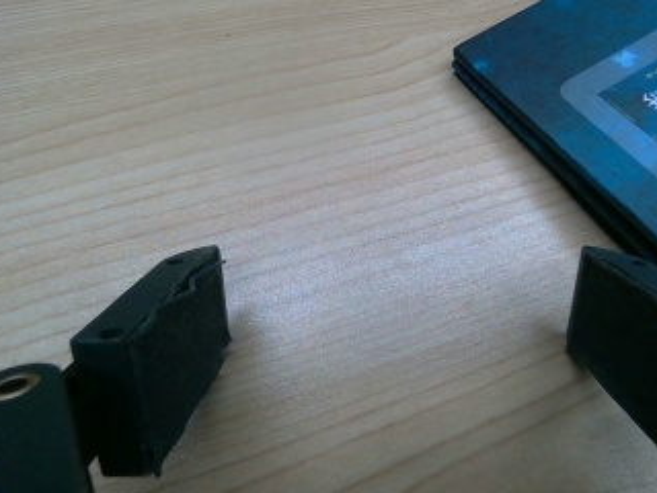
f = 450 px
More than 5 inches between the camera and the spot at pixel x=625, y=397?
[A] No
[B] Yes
A
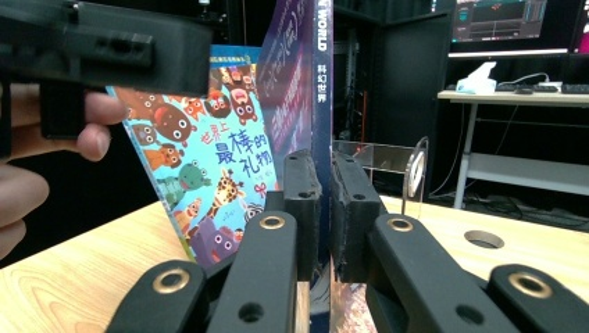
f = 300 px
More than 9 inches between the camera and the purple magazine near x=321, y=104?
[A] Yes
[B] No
B
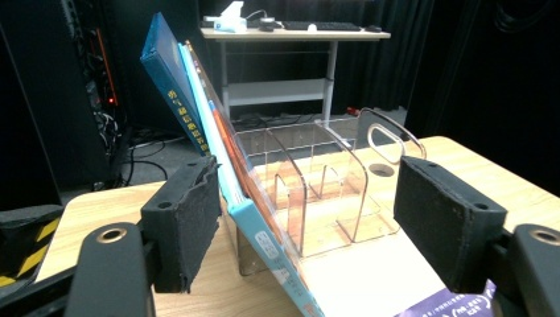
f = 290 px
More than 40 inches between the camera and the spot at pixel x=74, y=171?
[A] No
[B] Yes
B
